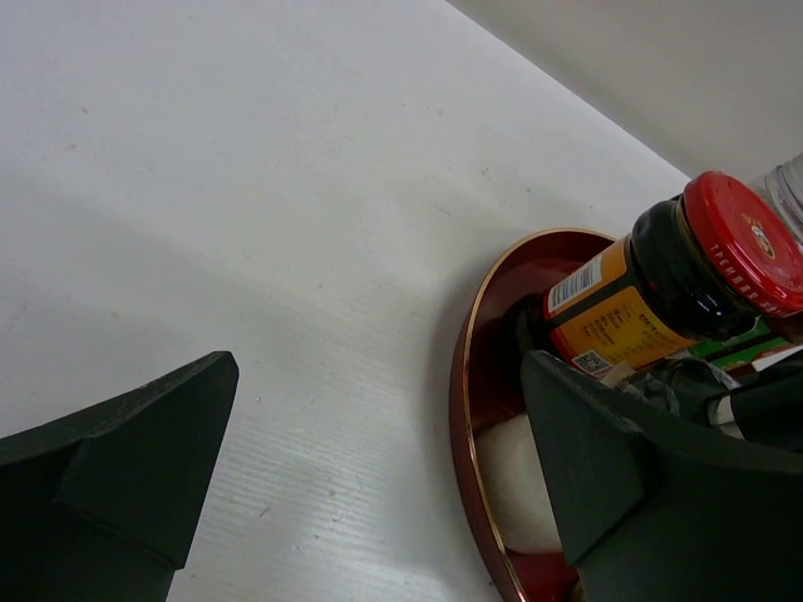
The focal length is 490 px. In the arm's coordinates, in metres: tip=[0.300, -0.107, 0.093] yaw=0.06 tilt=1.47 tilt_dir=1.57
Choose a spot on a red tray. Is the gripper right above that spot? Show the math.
Red tray: at (540, 260)
Where the gripper would land: (288, 435)
Gap right in the picture ≈ 0.159 m
Gap up in the picture ≈ 0.144 m
Picture right, in the arm's axes = (cos(yaw), sin(yaw)) = (cos(0.06), sin(0.06)) = (0.998, 0.060)
Picture up, in the arm's axes = (-sin(yaw), cos(yaw)) = (-0.060, 0.998)
Move = gap right × picture right + gap up × picture up = 0.159 × (0.998, 0.060) + 0.144 × (-0.060, 0.998) = (0.150, 0.153) m
Target = tip + move = (0.300, -0.107) + (0.150, 0.153) = (0.450, 0.046) m
Distance to move = √(0.150² + 0.153²) = 0.214 m
Lined up (within 0.02 m)? 0.214 ≥ 0.02, so no
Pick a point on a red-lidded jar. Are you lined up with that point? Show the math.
Red-lidded jar: at (709, 262)
Where the gripper would land: (288, 435)
Gap right in the picture ≈ 0.112 m
Gap up in the picture ≈ 0.045 m
Picture right, in the arm's axes = (cos(yaw), sin(yaw)) = (cos(0.06), sin(0.06)) = (0.998, 0.060)
Picture up, in the arm's axes = (-sin(yaw), cos(yaw)) = (-0.060, 0.998)
Move = gap right × picture right + gap up × picture up = 0.112 × (0.998, 0.060) + 0.045 × (-0.060, 0.998) = (0.109, 0.052) m
Target = tip + move = (0.300, -0.107) + (0.109, 0.052) = (0.409, -0.055) m
Distance to move = √(0.109² + 0.052²) = 0.121 m
Lined up (within 0.02 m)? 0.121 ≥ 0.02, so no
